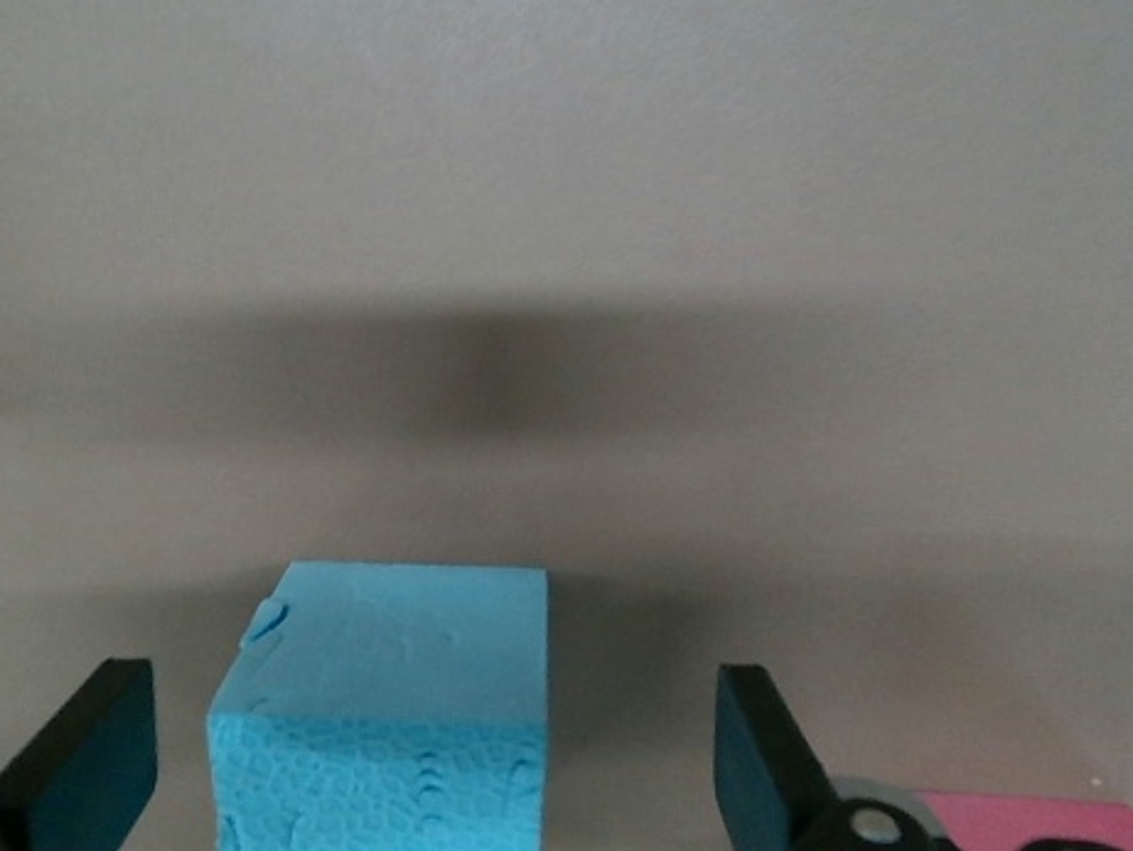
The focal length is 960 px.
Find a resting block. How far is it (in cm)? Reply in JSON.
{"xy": [379, 707], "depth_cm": 15.7}
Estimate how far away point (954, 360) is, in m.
0.204
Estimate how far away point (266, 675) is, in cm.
16.7
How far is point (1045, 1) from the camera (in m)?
0.189
